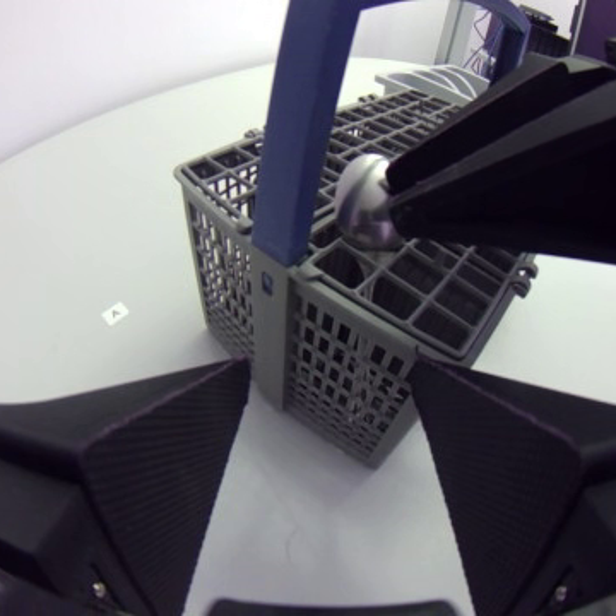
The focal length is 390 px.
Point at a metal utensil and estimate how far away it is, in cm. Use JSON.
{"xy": [361, 202], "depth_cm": 12.5}
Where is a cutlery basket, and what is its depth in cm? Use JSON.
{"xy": [228, 257], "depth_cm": 15.8}
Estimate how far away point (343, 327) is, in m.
0.13
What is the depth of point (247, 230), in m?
0.14
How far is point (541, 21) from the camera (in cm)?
102.1
